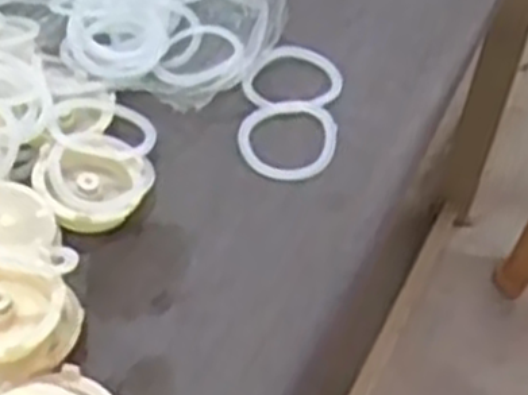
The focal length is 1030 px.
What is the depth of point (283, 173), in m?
0.584
